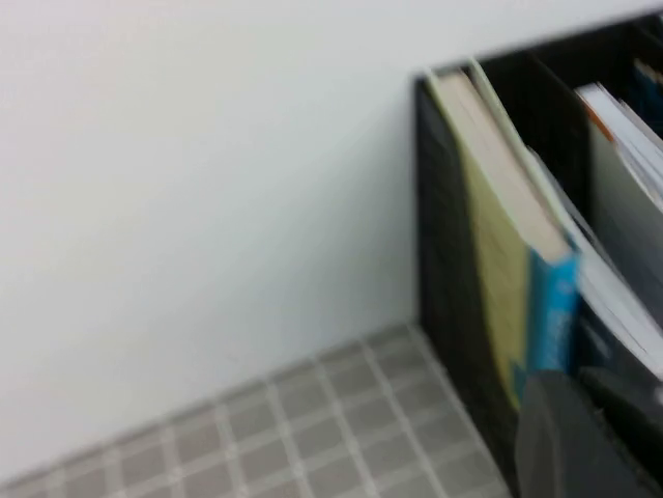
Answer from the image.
depth of the point at [428, 109] (inches): 17.1
the point at [599, 441] to the point at [145, 460] dist (inches): 20.5
measured distance the point at [428, 109] to the point at [259, 230] (inches): 6.0
the point at [217, 99]-the point at [599, 441] closer to camera: point at [599, 441]
depth order the point at [259, 230] vs the point at [316, 394] - farther: point at [316, 394]
farthest of the point at [95, 177] and the point at [145, 460]: point at [145, 460]
true distance the point at [95, 177] to the point at [316, 394] (inches): 11.2
